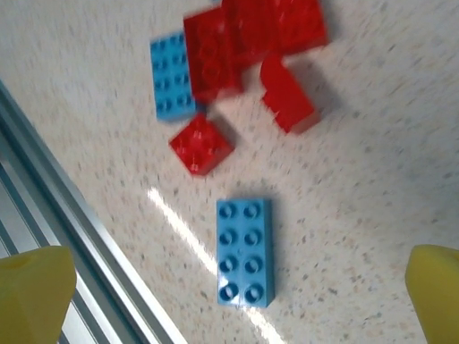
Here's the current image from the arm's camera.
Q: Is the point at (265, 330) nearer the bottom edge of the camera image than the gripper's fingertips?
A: Yes.
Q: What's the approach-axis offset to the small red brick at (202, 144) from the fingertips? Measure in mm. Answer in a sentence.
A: The fingertips would draw level with the small red brick at (202, 144) after a forward move of 138 mm.
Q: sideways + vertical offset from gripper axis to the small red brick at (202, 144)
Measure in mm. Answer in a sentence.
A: The alignment correction needed for the small red brick at (202, 144) in gripper coordinates is 23 mm to the left and 38 mm down.
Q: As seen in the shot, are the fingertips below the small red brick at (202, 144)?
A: Yes.
